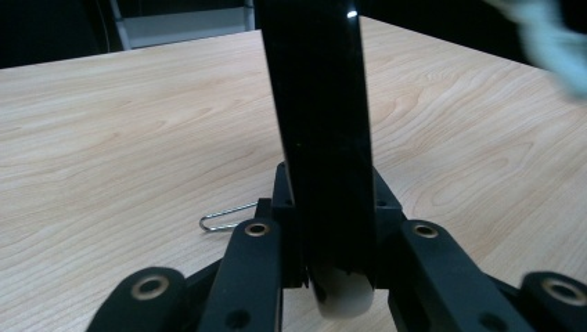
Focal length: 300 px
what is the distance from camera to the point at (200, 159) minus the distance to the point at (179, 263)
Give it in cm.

Around 7.5 cm deeper.

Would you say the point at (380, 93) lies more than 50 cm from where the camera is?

no

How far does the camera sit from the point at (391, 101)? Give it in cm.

Roughly 34.1 cm.

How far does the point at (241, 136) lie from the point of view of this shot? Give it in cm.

Depth: 28.1 cm.

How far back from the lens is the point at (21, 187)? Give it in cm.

22.0 cm from the camera.

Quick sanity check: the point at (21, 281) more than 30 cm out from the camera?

no

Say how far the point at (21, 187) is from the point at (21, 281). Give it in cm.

approx 9.0 cm

